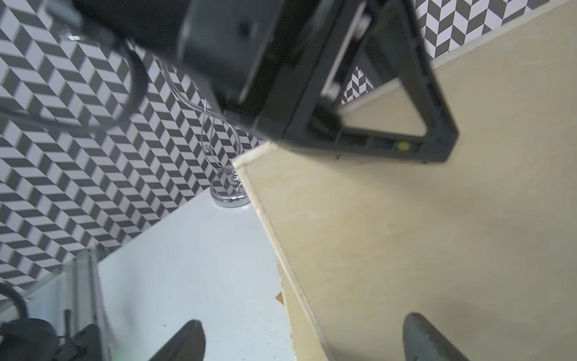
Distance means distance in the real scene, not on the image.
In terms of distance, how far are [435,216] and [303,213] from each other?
0.221ft

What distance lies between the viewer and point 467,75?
13.0cm

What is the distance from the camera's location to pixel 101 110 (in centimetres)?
45.4

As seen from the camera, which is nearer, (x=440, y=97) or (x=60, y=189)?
(x=440, y=97)

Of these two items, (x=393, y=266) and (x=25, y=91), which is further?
(x=25, y=91)

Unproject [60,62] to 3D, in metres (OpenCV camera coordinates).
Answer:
(-0.393, -0.188, 0.404)

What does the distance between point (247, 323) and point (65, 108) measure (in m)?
0.48

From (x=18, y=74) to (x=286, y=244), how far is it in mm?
549

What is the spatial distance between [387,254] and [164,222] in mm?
515

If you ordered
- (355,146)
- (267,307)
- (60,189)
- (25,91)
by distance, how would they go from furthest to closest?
1. (60,189)
2. (25,91)
3. (267,307)
4. (355,146)

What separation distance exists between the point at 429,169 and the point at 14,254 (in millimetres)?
705

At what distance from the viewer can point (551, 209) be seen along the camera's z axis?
0.447 ft

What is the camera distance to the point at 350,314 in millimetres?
120

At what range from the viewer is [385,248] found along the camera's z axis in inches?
4.80

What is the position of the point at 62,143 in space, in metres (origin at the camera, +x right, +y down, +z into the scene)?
(-0.411, -0.063, 0.424)

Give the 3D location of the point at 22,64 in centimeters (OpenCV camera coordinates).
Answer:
(-43.3, -17.5, 37.9)

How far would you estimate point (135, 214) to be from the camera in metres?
0.56

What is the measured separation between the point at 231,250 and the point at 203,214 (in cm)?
12.8

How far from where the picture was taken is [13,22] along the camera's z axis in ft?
1.17

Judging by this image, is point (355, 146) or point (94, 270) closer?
point (355, 146)

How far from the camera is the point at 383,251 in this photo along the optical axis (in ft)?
0.40

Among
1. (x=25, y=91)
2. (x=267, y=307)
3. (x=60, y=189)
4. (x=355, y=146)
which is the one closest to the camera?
(x=355, y=146)

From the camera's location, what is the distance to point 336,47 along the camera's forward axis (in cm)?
9.0
